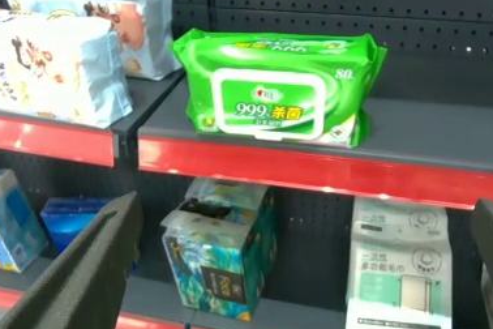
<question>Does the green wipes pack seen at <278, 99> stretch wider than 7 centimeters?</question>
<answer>yes</answer>
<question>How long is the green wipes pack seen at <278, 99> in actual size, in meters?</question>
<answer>close to 0.179 meters</answer>
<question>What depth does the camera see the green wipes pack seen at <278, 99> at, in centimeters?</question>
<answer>I'd say 42.6 centimeters.</answer>
